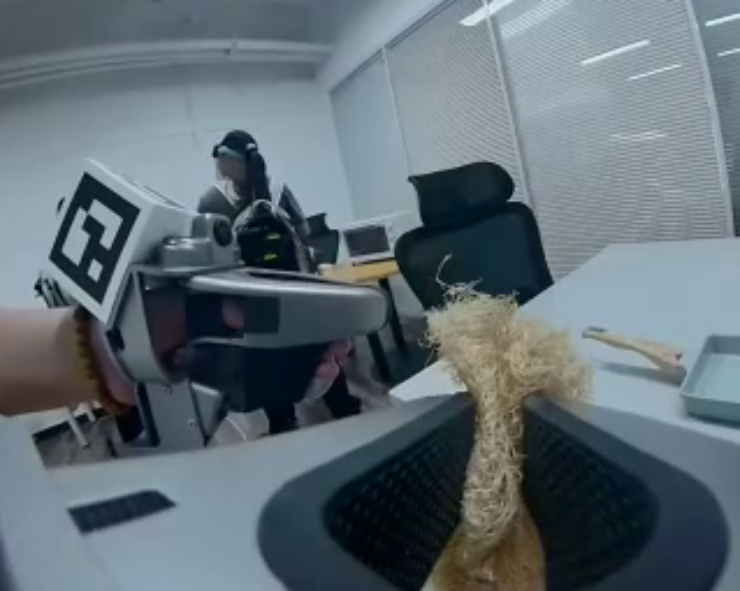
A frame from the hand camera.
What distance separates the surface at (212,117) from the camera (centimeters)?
281.3 centimeters

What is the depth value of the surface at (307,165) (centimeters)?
314.2 centimeters

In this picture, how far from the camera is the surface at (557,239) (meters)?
1.595 meters

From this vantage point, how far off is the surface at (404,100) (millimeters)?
2246 millimeters

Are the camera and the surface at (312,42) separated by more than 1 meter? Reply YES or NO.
YES

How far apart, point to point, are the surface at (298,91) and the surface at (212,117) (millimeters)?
795 millimeters

